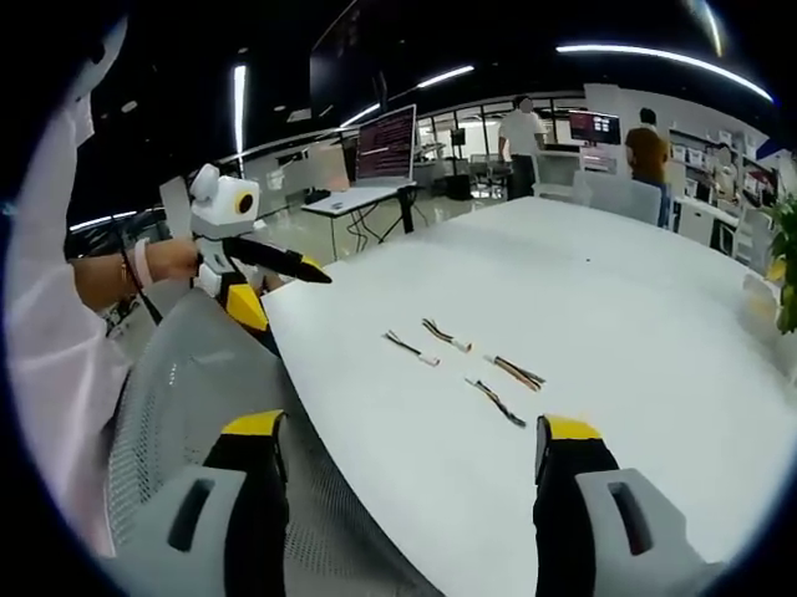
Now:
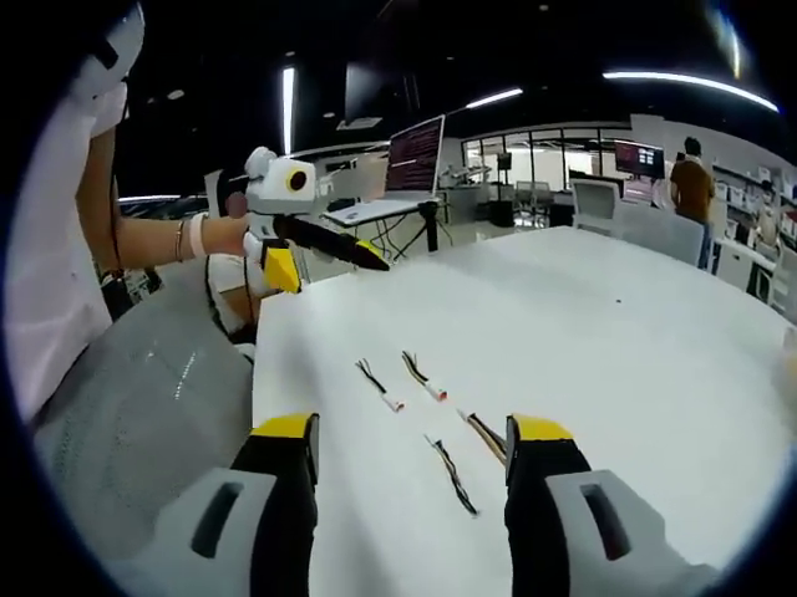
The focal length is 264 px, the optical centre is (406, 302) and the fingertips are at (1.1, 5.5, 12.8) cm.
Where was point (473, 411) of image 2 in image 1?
[496, 354]
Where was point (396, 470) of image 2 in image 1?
[452, 409]
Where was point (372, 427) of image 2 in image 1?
[416, 381]
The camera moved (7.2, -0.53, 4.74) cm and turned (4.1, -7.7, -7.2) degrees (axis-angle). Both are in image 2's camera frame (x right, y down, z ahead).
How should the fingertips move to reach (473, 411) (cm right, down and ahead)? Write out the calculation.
Same point in image 1: (496, 354)
Lens distortion: small
Without the rotation = (496, 354) rotated by (-4.1, 7.7, 7.2) degrees = (531, 392)
Shift in x = 531 − 473 = 58 px
Pixels from centre = 531 − 406 = 125 px
Depth = (focal length × move right − pixels from centre × move ahead) / shift = (264 × 7.2 − 125 × 4.74) / 58 = (1900.8 − 592.5) / 58 = 1308.3 / 58 = 22.6 cm
Right of the camera ≈ 6.3 cm
Down from the camera ≈ 10.2 cm
Offset = (right, down, depth) − fingertips = (6.3, 10.2, 22.6) − (1.1, 5.5, 12.8) = (5.2, 4.7, 9.8) cm
Between the fingers? no
